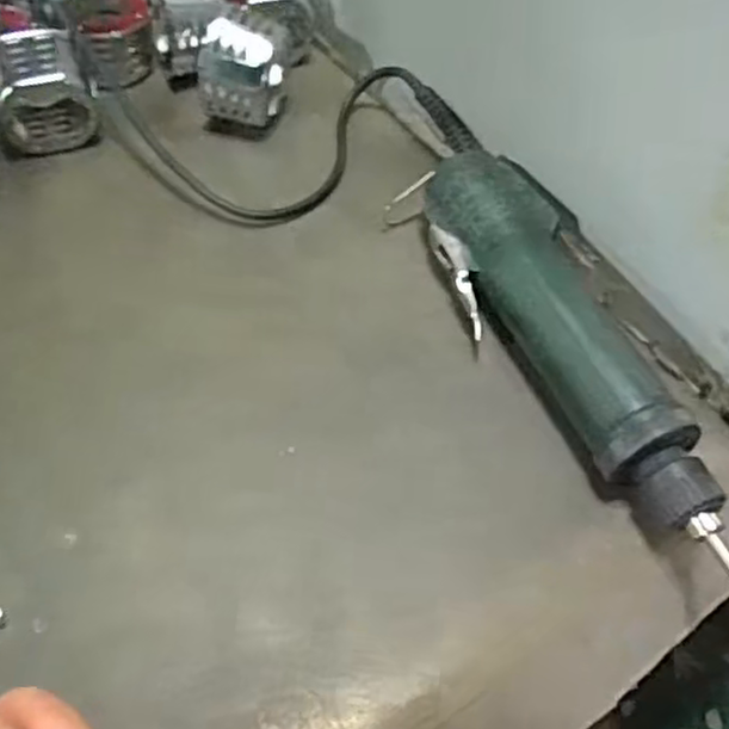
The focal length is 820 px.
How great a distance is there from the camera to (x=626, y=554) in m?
0.347

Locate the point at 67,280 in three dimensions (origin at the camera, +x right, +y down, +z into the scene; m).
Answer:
(-0.152, -0.042, 0.414)

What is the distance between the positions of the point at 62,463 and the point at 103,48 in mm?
255

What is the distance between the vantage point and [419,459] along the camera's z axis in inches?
14.29

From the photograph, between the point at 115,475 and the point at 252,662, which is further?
the point at 115,475

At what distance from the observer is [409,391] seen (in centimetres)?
38.4

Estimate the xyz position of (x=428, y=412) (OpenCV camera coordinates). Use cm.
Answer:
(2.9, 2.3, 37.9)

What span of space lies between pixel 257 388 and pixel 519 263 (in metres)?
0.136

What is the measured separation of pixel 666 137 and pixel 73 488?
28.8 cm

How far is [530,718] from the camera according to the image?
315mm

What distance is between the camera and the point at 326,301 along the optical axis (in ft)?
1.363

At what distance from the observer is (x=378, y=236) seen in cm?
44.5

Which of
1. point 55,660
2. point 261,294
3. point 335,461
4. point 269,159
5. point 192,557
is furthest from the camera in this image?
point 269,159

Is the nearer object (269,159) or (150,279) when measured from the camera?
(150,279)

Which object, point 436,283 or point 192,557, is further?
point 436,283

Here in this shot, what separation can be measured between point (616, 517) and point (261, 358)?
0.572 ft

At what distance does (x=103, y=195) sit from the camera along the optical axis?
449 mm

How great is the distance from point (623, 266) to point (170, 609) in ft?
0.877

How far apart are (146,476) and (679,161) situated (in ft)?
0.851

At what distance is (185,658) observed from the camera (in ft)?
0.961

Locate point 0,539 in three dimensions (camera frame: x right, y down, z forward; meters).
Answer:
(-0.149, 0.072, 0.321)

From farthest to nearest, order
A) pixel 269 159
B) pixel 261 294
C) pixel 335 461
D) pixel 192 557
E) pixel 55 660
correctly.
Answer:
pixel 269 159 > pixel 261 294 > pixel 335 461 > pixel 192 557 > pixel 55 660

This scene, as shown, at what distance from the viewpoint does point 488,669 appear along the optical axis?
31.2cm
